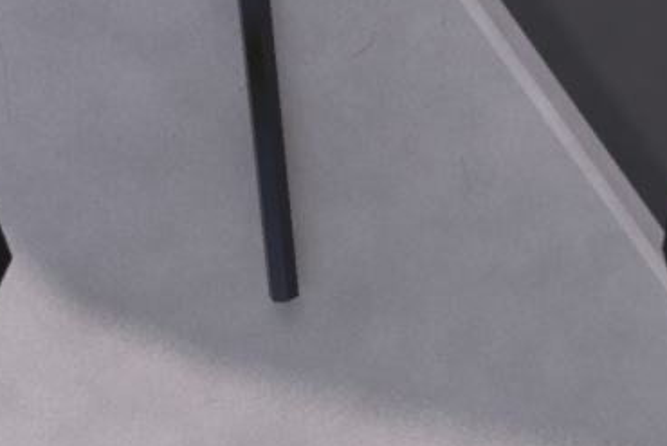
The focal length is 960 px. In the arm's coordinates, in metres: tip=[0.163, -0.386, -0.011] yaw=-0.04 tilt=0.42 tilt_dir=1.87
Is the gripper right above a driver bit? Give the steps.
Driver bit: pixel (260, 71)
Where the gripper would land: (411, 104)
Gap right in the picture ≈ -0.024 m
Gap up in the picture ≈ 0.006 m
Picture right, in the arm's axes = (cos(yaw), sin(yaw)) = (cos(-0.04), sin(-0.04)) = (0.999, -0.040)
Picture up, in the arm's axes = (-sin(yaw), cos(yaw)) = (0.040, 0.999)
Move = gap right × picture right + gap up × picture up = -0.024 × (0.999, -0.040) + 0.006 × (0.040, 0.999) = (-0.024, 0.007) m
Goal = tip + move = (0.163, -0.386) + (-0.024, 0.007) = (0.139, -0.379) m
Distance to move = √((-0.024)² + 0.007²) = 0.025 m
Lined up (within 0.02 m)? 0.025 ≥ 0.02, so no
